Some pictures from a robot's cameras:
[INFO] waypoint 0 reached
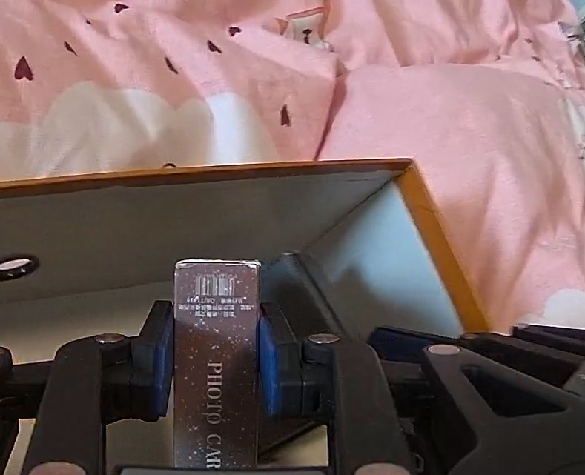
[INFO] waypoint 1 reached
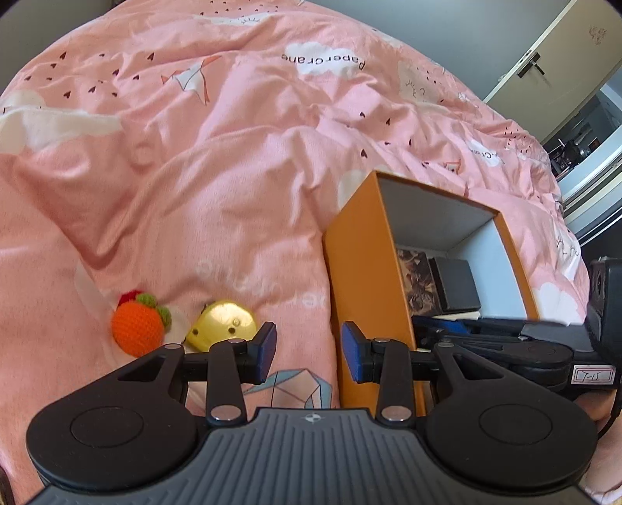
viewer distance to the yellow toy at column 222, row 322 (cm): 22.5
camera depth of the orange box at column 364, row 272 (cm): 24.7
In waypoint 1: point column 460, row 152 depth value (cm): 60.2
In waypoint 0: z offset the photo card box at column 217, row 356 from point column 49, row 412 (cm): 6.2
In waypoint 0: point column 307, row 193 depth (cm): 25.2
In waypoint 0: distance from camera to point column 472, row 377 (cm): 9.3
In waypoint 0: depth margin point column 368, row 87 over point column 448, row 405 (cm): 33.3
